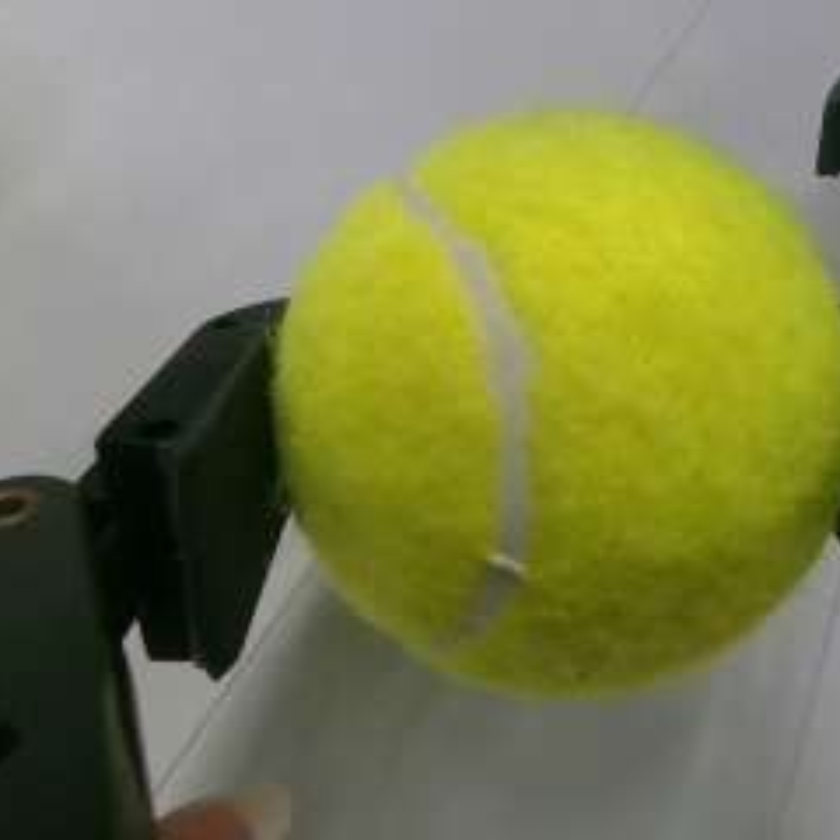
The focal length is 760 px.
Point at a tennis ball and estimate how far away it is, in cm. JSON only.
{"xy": [568, 400], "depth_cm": 7.3}
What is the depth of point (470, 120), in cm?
20.0
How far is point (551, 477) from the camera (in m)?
0.07
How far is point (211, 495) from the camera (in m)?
0.08
